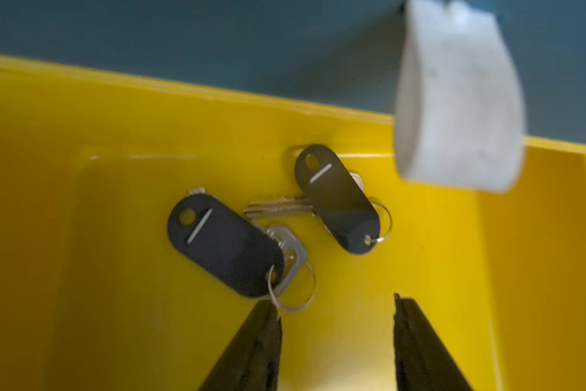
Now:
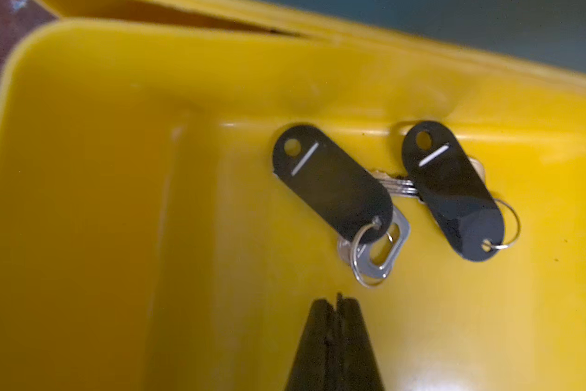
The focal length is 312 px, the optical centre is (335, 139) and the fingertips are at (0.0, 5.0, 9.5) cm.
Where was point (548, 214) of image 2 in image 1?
[414, 211]
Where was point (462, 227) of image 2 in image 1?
[347, 233]
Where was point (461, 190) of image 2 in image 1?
[345, 205]
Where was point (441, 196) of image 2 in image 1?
[330, 211]
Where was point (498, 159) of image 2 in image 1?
[373, 170]
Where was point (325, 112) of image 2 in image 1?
[221, 143]
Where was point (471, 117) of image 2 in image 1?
[350, 138]
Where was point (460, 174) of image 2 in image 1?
[343, 190]
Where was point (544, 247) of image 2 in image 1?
[412, 237]
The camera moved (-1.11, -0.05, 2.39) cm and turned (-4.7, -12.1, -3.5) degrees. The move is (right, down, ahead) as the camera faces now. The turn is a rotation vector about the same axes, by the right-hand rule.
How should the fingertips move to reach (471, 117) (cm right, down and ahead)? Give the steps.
In image 1: (350, 138)
Lens distortion: small
Corrected for the turn = (350, 138) rotated by (4.7, 12.1, 3.5) degrees = (419, 115)
Disparity in x = 419 - 471 = -52 px
Pixels from centre = 419 - 335 = 84 px
Depth = (focal length * move right - pixels from centre * move ahead) / disparity = (312 * (-1.11) - 84 * 2.39) / (-52) = (-346.32 - 200.76) / (-52) = -547.08 / (-52) = 10.5 cm
Right of the camera = (x - centre x) * depth / focal length = (471 - 335) * 10.5 / 312 = 4.6 cm
Down from the camera = (y - centre y) * depth / focal length = (117 - 139) * 10.5 / 312 = -0.7 cm
From the fingertips = (right, down, depth) - fingertips = (4.6, -0.7, 10.5) - (0.0, 5.0, 9.5) = (4.6, -5.7, 1.0) cm
Between the fingers? no
